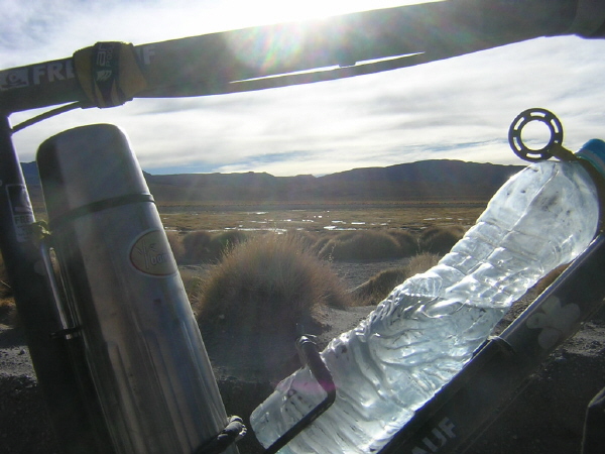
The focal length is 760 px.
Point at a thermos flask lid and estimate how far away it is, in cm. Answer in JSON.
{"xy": [88, 169], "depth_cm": 56.5}
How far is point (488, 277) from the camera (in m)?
0.61
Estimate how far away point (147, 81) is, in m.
0.57
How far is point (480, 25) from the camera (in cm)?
54.7
